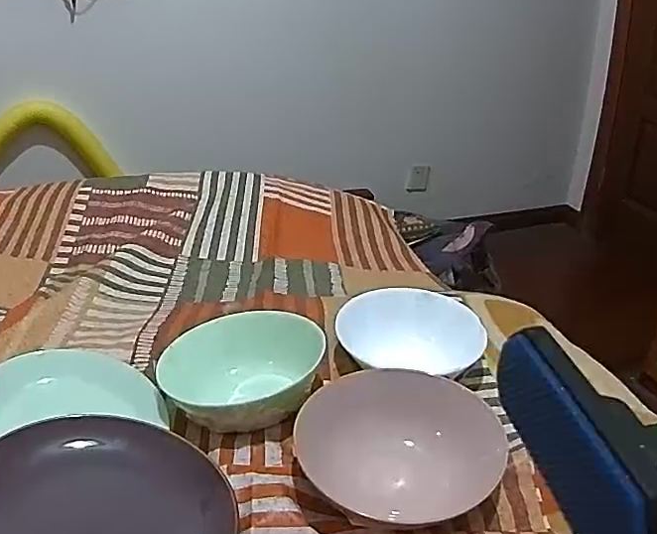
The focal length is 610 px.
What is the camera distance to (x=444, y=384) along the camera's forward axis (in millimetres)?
493

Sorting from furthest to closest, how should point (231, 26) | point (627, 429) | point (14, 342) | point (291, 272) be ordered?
point (231, 26), point (291, 272), point (14, 342), point (627, 429)

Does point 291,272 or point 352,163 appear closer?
point 291,272

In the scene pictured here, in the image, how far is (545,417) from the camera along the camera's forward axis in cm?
9.9

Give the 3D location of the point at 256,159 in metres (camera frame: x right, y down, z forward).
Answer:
(-0.221, -0.331, 1.848)

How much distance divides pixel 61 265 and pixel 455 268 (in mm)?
1248

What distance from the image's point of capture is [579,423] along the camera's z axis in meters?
0.089

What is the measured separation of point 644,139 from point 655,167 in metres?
0.120

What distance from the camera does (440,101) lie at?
2050 mm

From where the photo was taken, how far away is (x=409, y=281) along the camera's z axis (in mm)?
808

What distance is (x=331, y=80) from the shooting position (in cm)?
183.0

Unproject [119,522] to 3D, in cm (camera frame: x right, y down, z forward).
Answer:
(-13.6, 18.2, 37.9)

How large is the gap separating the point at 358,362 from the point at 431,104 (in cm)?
167.1

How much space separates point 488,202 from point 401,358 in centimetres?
189.5

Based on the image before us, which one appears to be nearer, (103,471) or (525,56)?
(103,471)

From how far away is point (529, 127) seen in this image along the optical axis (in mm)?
2300

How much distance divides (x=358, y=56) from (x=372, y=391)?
5.050 ft

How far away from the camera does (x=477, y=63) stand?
6.712 ft

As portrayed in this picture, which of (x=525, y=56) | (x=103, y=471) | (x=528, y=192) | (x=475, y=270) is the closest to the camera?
(x=103, y=471)

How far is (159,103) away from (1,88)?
0.454 m

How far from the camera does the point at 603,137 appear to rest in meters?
2.315

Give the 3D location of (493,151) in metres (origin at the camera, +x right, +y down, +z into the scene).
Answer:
(0.644, -0.425, 2.267)

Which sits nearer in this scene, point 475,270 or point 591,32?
point 475,270
